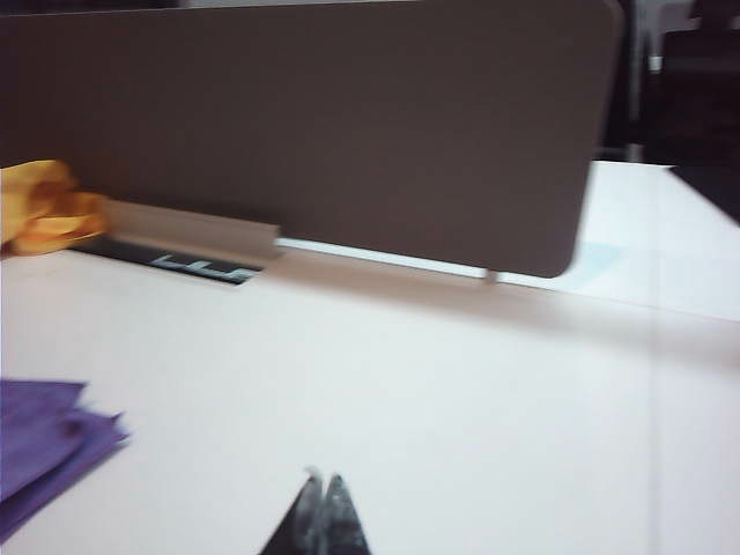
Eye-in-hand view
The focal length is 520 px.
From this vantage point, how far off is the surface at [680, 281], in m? 0.719 metres.
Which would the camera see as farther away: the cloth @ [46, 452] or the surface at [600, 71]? Looks like the surface at [600, 71].
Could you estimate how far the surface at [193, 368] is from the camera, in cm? Its depth is about 56.0 centimetres.
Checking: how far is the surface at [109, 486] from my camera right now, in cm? 42.1 centimetres or so.
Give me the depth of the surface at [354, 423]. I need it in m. 0.480 metres.
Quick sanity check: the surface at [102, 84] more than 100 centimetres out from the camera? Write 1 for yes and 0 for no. 0
